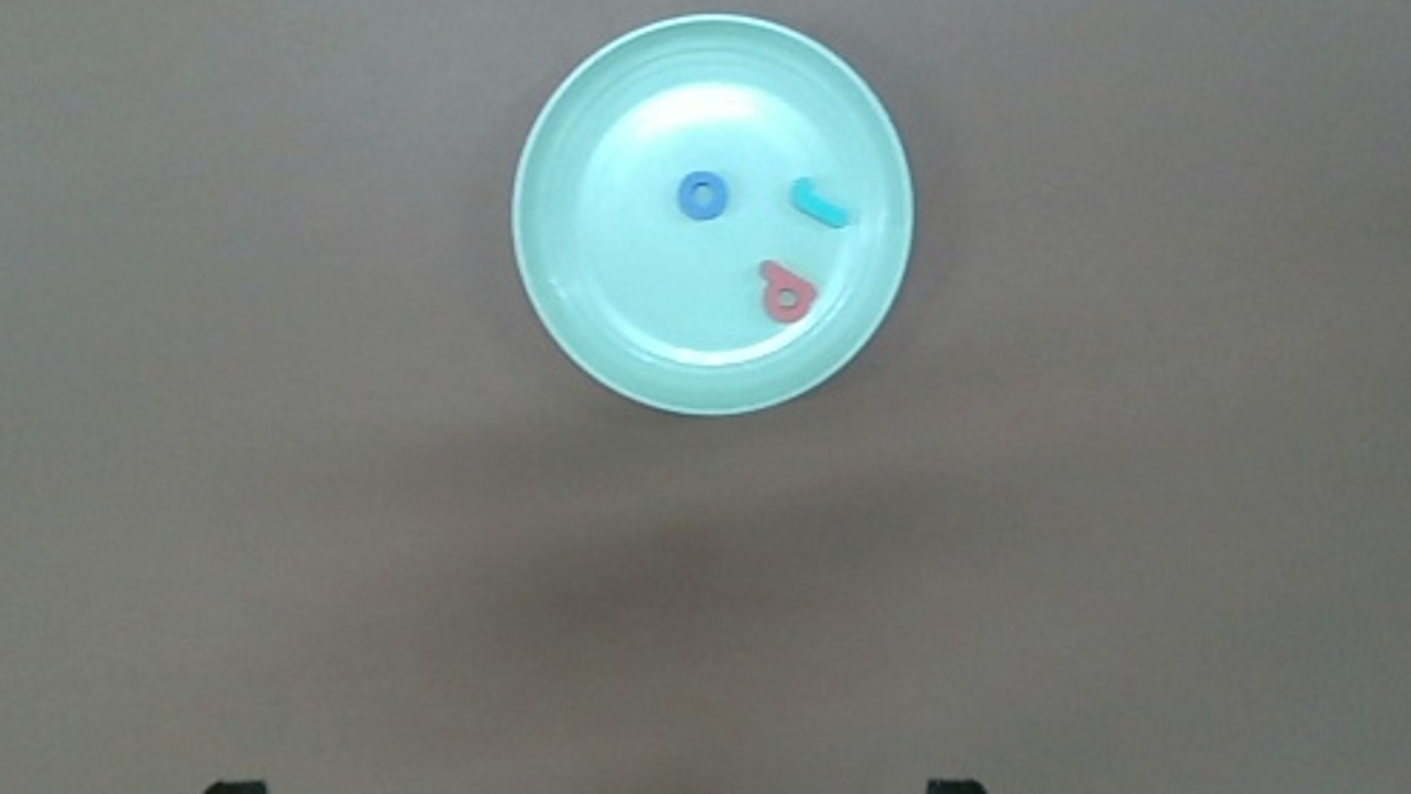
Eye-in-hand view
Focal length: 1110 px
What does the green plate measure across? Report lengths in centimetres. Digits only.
19.7
